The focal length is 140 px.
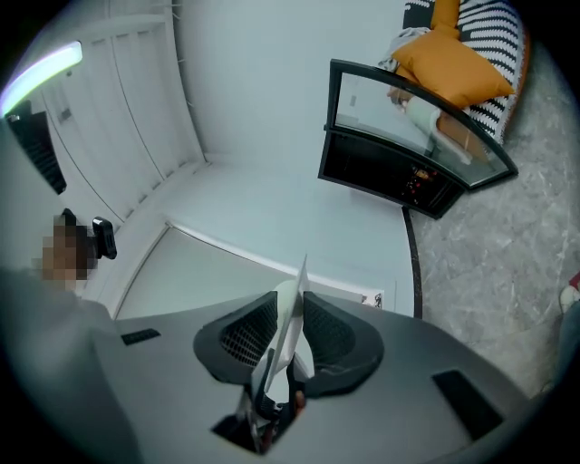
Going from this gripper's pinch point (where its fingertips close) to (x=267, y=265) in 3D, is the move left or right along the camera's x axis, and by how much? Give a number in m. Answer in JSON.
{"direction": "left", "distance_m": 0.163}

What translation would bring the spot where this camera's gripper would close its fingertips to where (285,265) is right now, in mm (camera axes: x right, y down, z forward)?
(-19, 181, 794)

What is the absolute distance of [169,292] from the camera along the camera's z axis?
89.9cm

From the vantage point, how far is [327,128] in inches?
23.32

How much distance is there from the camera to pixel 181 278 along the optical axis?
3.206 ft

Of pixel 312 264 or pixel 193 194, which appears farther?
pixel 193 194

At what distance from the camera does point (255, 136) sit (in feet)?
4.125

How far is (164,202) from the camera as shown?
1237 millimetres

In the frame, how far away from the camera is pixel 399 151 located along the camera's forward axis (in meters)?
0.538

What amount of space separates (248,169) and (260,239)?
1004 mm

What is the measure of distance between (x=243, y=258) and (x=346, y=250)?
818 mm

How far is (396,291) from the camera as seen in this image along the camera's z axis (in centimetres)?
76.0

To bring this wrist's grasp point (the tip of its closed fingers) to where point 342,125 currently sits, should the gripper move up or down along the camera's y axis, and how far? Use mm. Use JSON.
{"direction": "up", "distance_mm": 578}

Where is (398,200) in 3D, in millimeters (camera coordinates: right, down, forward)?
(750, -204, 795)

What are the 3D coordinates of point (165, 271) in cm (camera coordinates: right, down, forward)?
(-116.5, 38.7, 99.6)

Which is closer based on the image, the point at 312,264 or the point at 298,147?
the point at 312,264

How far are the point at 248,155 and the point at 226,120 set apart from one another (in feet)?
1.561

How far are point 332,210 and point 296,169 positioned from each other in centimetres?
62.4

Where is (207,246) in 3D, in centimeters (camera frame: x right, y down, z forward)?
(-75.3, 15.5, 115.2)

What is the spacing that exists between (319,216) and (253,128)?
3.661 ft

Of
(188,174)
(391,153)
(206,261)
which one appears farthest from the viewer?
(188,174)

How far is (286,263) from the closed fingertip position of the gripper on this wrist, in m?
0.802

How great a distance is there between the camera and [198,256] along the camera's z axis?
110.2cm

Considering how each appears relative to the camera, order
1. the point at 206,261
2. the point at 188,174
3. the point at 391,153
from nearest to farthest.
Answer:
the point at 391,153 < the point at 206,261 < the point at 188,174

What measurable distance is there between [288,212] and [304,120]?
84.0 centimetres

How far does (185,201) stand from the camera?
1235 mm
